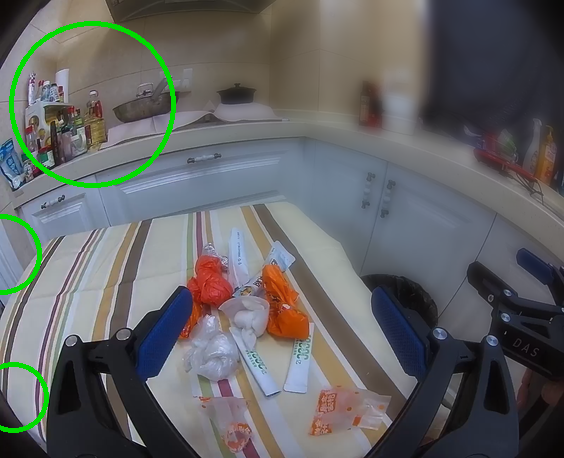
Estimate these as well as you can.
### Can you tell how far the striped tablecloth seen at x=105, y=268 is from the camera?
around 0.304 metres

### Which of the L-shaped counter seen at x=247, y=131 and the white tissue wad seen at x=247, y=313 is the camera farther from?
the L-shaped counter

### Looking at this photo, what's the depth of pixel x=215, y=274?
around 0.263 metres

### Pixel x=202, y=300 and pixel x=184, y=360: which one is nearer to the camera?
pixel x=184, y=360

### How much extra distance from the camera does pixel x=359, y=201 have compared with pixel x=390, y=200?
around 0.112 metres

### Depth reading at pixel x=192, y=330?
around 0.218 metres

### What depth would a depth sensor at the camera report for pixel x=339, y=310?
around 0.266 metres

